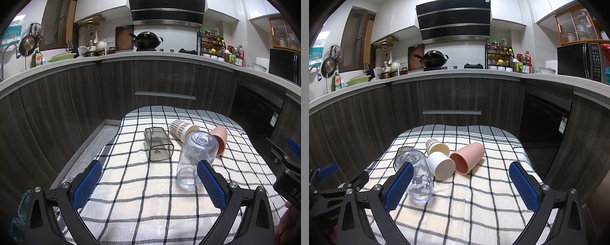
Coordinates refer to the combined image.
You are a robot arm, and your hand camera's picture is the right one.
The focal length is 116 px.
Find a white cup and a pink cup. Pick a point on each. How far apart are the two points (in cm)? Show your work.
White cup: pixel (441, 165), depth ≈ 29.0 cm
Pink cup: pixel (467, 158), depth ≈ 30.4 cm
Difference in the image plane ≈ 6.9 cm
Depth difference = 30.4 - 29.0 = 1.4 cm
Distance = sqrt(difference in the image plane^2 + depth difference^2) = sqrt(6.9^2 + 1.4^2) = 7.0 cm
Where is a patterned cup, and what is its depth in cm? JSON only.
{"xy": [435, 147], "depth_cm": 35.4}
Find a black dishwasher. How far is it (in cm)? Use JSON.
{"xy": [544, 128], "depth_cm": 62.1}
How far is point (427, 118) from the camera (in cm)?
114.9
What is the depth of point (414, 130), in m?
0.613
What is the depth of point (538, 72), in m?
0.823
